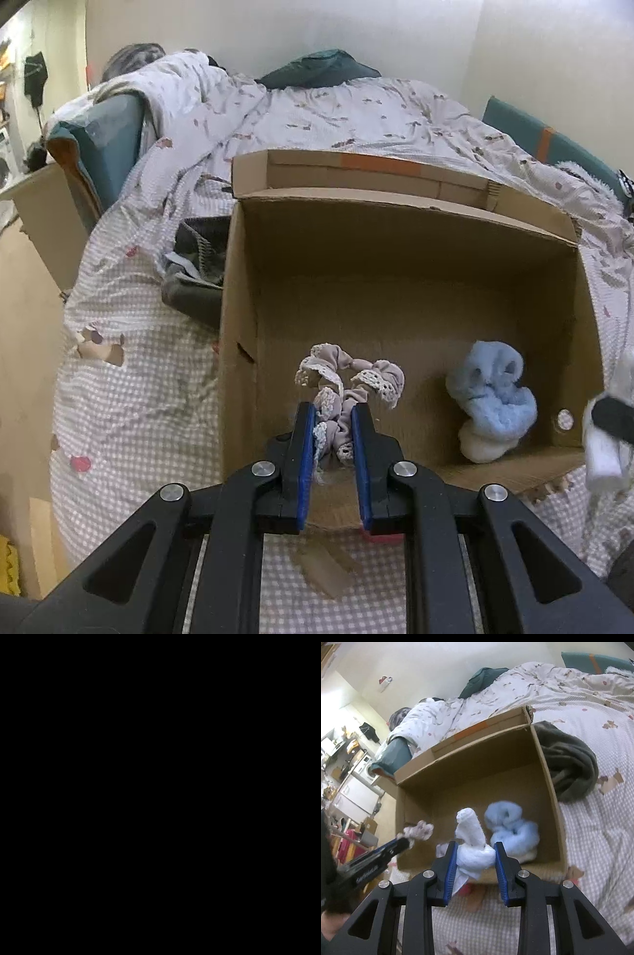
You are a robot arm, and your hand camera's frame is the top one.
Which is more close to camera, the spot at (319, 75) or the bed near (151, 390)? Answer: the bed near (151, 390)
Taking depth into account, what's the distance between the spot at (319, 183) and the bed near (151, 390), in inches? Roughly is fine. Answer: 11 inches
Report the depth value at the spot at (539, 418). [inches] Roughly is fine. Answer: 9 inches
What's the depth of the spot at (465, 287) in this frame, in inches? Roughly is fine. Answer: 11 inches
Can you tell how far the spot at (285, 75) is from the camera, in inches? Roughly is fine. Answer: 40 inches
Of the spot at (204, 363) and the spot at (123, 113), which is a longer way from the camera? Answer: the spot at (123, 113)
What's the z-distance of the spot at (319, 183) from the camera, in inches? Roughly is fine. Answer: 13 inches
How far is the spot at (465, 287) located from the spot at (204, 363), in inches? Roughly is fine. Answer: 10 inches
